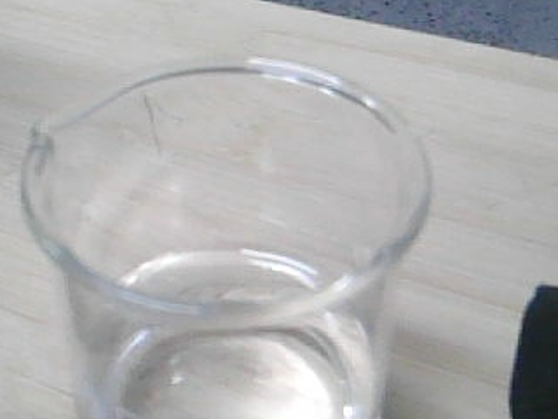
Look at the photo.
Query: Depth comparison between the point at (53, 11) and the point at (419, 243): which is farther?
Result: point at (53, 11)
Query: I need the actual distance from the point at (544, 194) to the point at (530, 206), not the on-screen one. In mm, please. Just the number.
Result: 6
Query: What's the range from the camera to the point at (412, 180) (mm)? Just the number.
Result: 195
